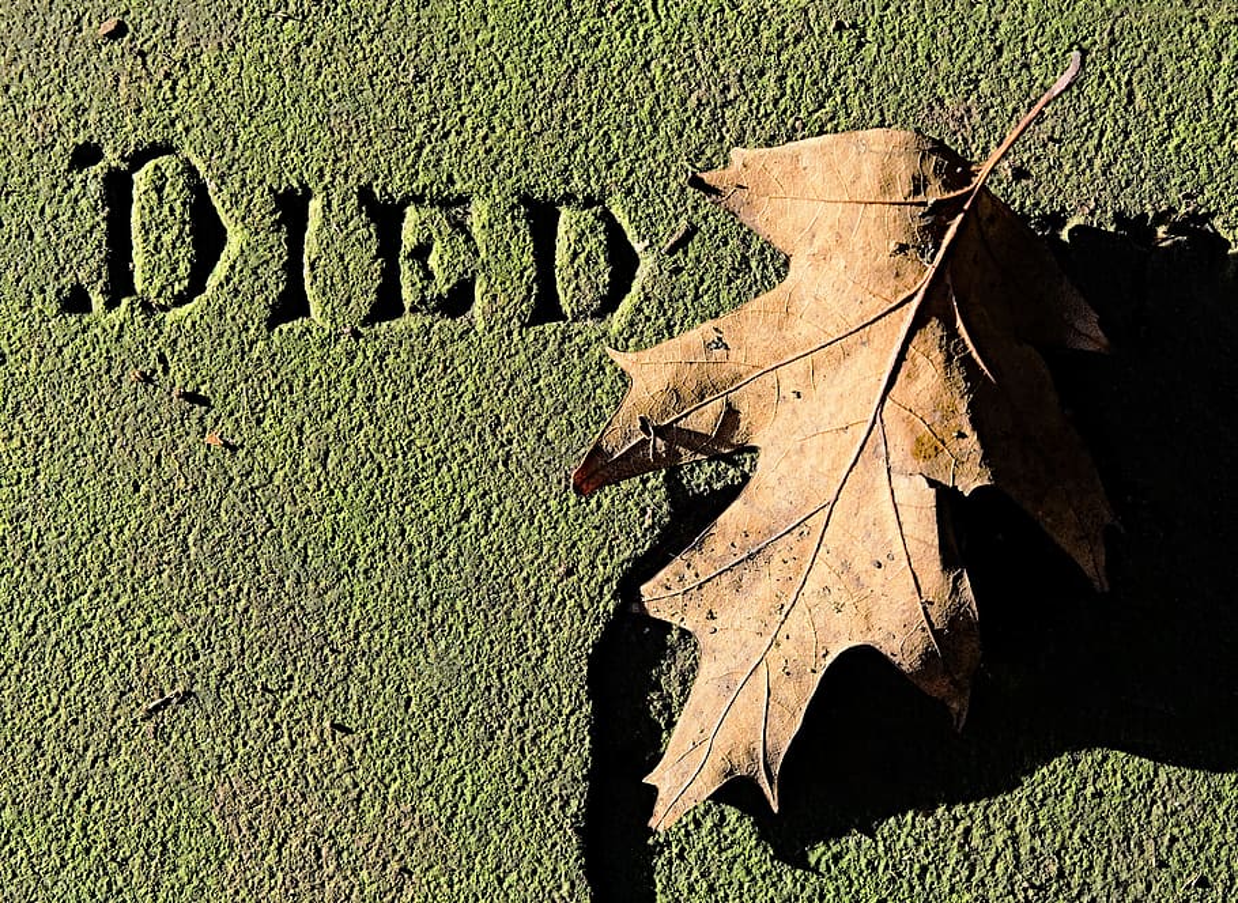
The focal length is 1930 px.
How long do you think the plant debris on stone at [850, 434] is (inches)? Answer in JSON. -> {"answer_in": 6.5}
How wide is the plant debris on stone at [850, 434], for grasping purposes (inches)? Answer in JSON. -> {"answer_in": 3.9}
